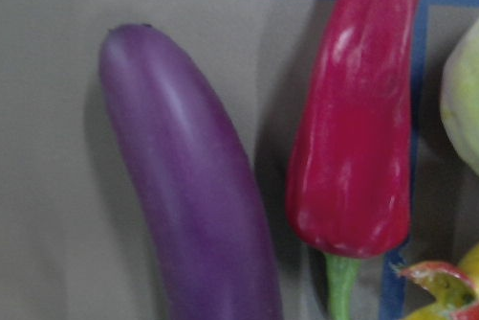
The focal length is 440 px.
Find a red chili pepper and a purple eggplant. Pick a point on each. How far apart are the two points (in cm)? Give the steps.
Red chili pepper: at (349, 166), depth ≈ 14.4 cm
Purple eggplant: at (185, 159), depth ≈ 14.3 cm
Difference across the image ≈ 5.3 cm
Depth difference = 14.4 − 14.3 = 0.1 cm
Straight-line distance = √(difference across the image² + depth difference²) = √(5.3² + 0.1²) = 5.3 cm
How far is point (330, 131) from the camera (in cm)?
14.4
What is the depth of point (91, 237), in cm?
17.9
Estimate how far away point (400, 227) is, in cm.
14.7
